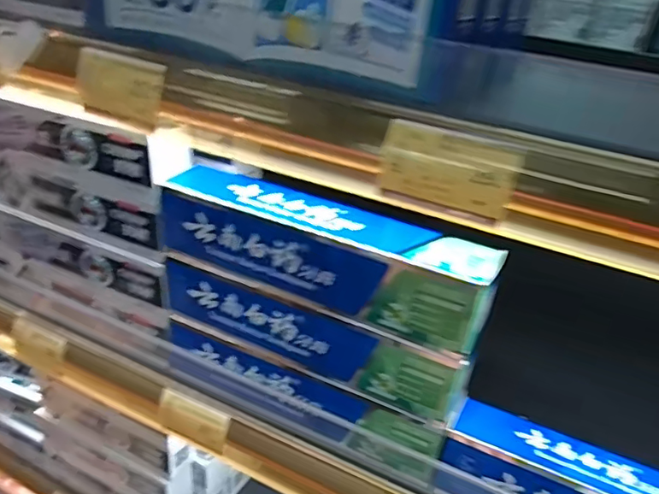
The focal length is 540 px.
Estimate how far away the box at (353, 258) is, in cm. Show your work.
Edges: (162, 207), (489, 306)
Real size ≈ 22.6 cm
Apparent size = √((489 - 162)² + (306 - 207)²) = 342 px
Distance from the camera = focal length · real size / apparent size = 540 · 22.6 / 342 = 35.7 cm
